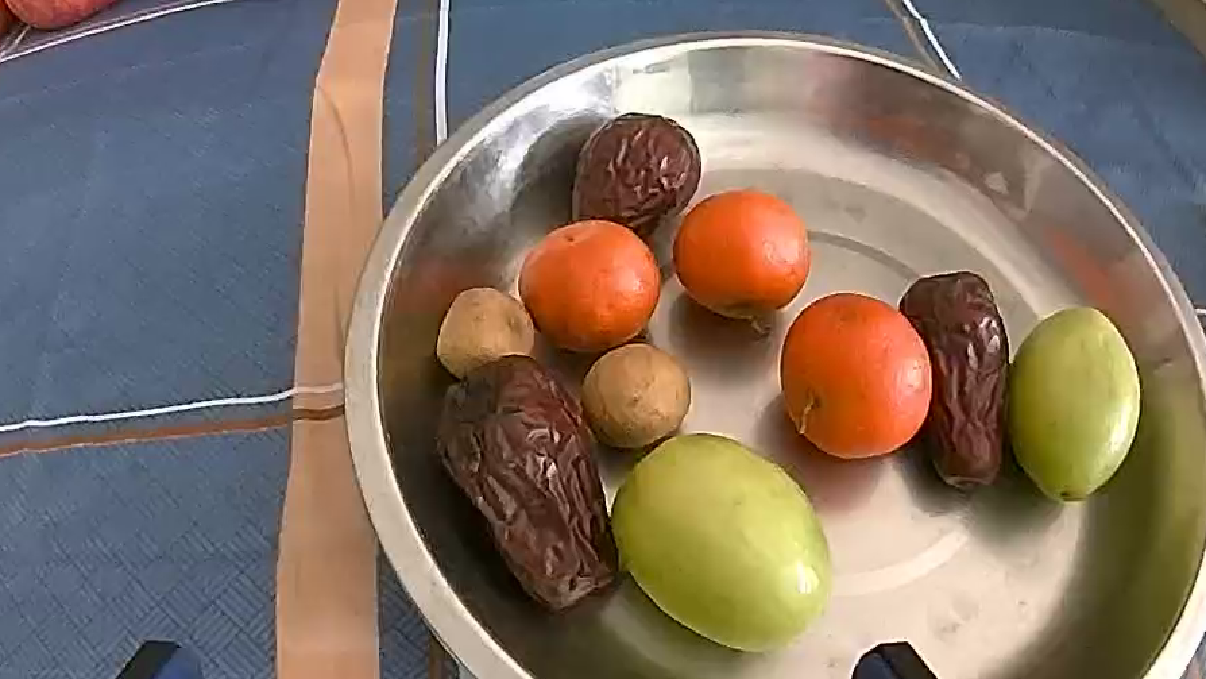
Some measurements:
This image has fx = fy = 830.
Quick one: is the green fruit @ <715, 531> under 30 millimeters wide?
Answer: no
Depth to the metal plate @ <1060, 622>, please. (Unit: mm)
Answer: Roughly 170 millimeters from the viewpoint.
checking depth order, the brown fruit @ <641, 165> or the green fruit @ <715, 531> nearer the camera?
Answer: Pretty sure it's the green fruit.
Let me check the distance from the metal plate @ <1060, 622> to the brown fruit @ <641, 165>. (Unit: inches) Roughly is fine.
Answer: The distance is about 6 inches.
